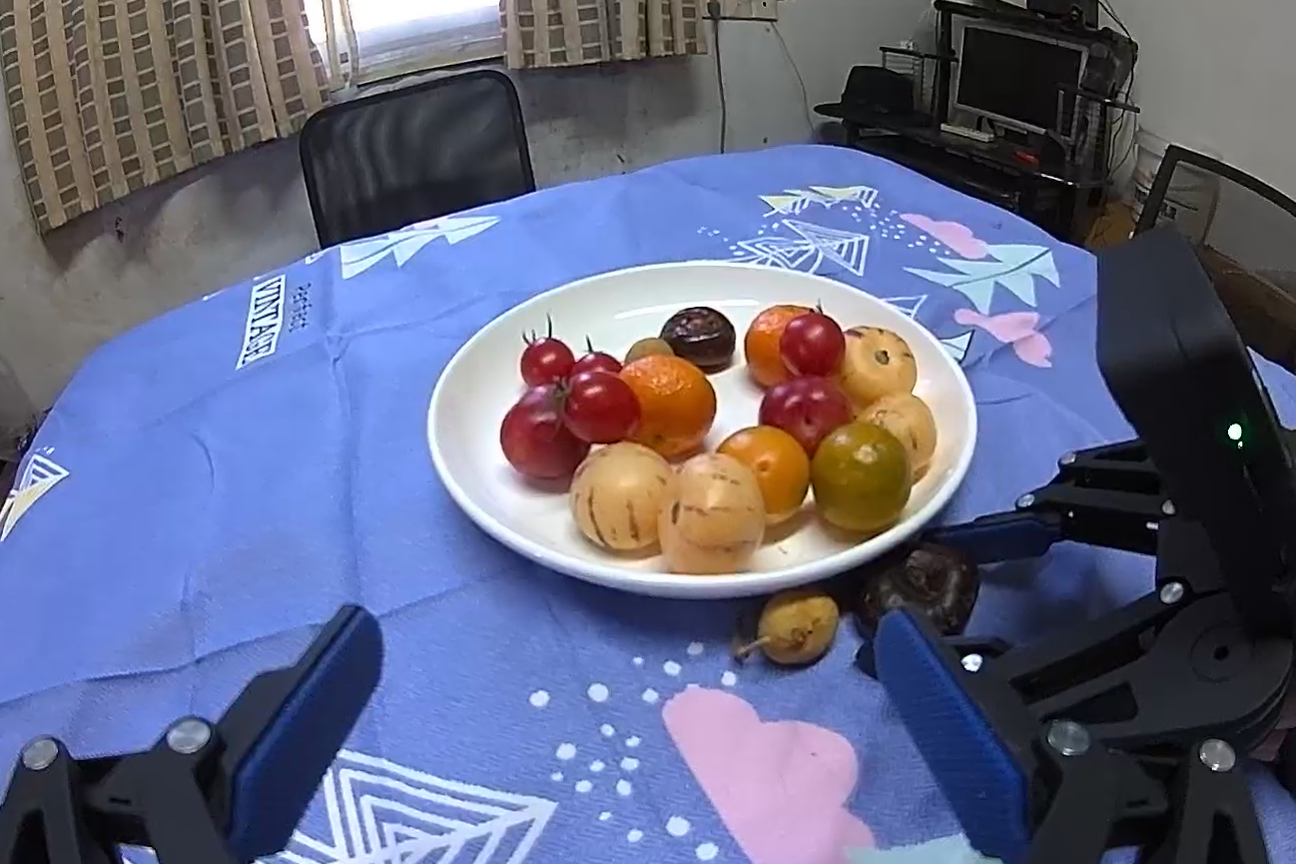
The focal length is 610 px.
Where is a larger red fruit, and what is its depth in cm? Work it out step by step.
Location: (535, 440)
Opposite edges: (521, 399), (561, 481)
Size in pixels = sqrt((561 - 521)^2 + (481 - 399)^2) = 91 px
Actual size ≈ 3.8 cm
Depth = focal length * actual size / size in pixels = 610 * 3.8 / 91 = 25.5 cm
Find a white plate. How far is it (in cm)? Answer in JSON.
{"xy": [629, 305], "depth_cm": 37.1}
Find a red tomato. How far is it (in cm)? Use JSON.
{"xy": [813, 341], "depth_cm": 25.8}
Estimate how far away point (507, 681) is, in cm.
19.7
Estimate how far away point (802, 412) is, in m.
0.241
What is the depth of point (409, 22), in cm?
103.5
